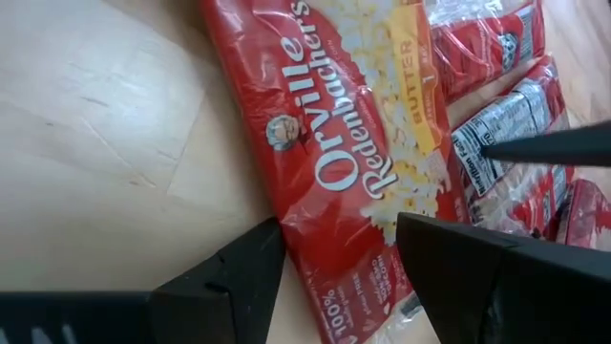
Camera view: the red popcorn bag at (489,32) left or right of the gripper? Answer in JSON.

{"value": "right"}

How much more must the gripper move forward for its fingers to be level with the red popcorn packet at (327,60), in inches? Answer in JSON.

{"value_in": 0.5}

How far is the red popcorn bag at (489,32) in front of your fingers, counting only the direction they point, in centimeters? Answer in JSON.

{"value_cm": 9.4}

